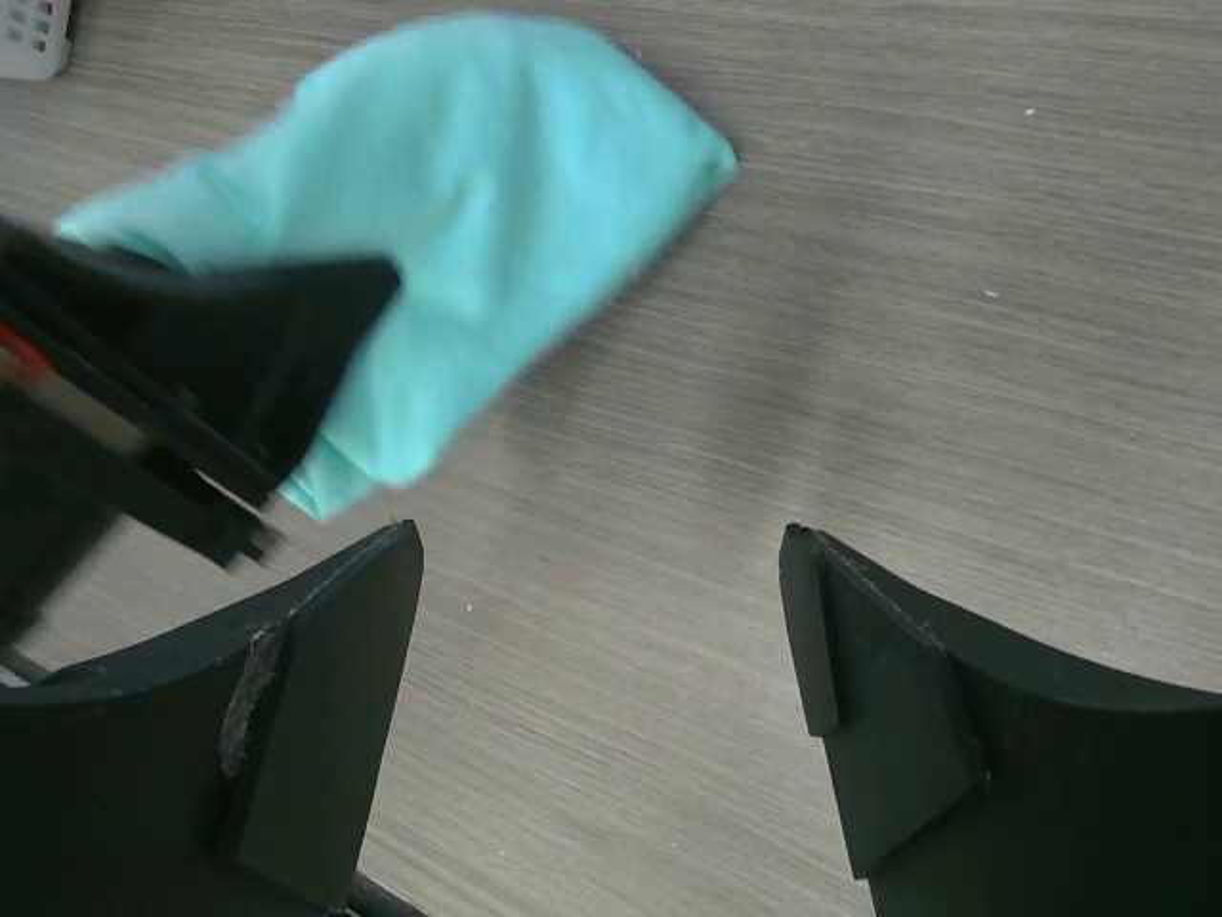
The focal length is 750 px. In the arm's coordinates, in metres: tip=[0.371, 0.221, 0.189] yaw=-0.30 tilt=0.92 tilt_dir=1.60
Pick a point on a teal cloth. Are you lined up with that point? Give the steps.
Teal cloth: pixel (493, 151)
Where the gripper would land if lowered vertically: (769, 493)
Gap right in the picture ≈ -0.076 m
Gap up in the picture ≈ 0.119 m
Picture right, in the arm's axes = (cos(yaw), sin(yaw)) = (cos(-0.30), sin(-0.30)) = (0.955, -0.296)
Picture up, in the arm's axes = (-sin(yaw), cos(yaw)) = (0.296, 0.955)
Move = gap right * picture right + gap up * picture up = -0.076 * (0.955, -0.296) + 0.119 * (0.296, 0.955) = (-0.037, 0.136) m
New position = tip + move = (0.371, 0.221) + (-0.037, 0.136) = (0.334, 0.357) m
Distance to move = sqrt((-0.037)^2 + 0.136^2) = 0.141 m
Lined up (within 0.02 m)? 0.141 >= 0.02, so no
